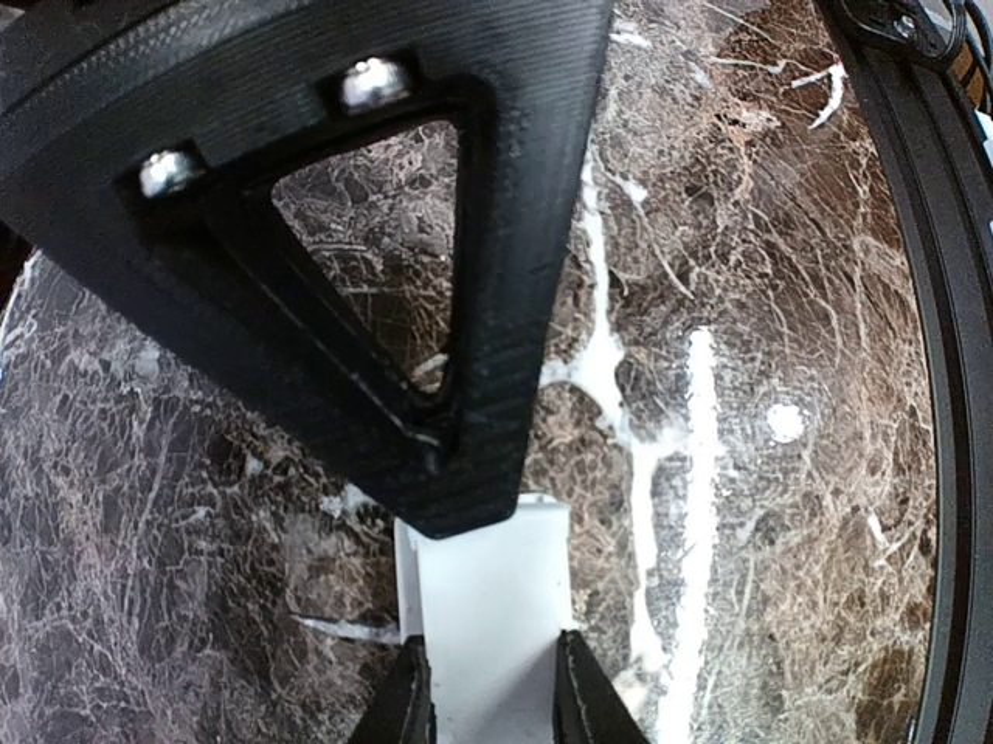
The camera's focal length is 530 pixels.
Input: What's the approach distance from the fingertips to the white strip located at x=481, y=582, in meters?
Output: 0.012
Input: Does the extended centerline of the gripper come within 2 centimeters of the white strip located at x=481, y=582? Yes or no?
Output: Yes
